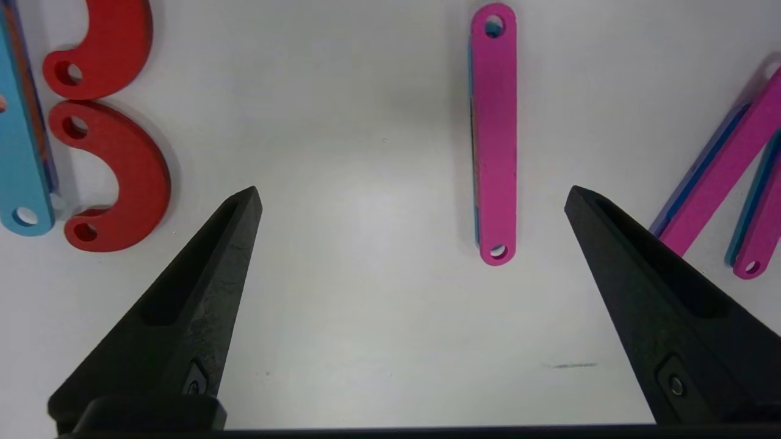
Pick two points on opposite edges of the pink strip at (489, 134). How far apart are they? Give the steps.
Real size ≈ 2.1 cm
Opposite edges: (473, 134), (516, 134)
Size in pixels = 516 - 473 = 43 px
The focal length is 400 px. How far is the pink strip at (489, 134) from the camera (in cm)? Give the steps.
Distance from the camera = focal length · real size / size in pixels = 400 · 2.1 / 43 = 19.5 cm
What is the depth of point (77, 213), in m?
0.189
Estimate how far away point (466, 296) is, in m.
0.237
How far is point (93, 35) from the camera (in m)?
0.154
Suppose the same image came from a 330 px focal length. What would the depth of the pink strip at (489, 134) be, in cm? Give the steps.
Distance from the camera = focal length · real size / size in pixels = 330 · 2.1 / 43 = 16.1 cm
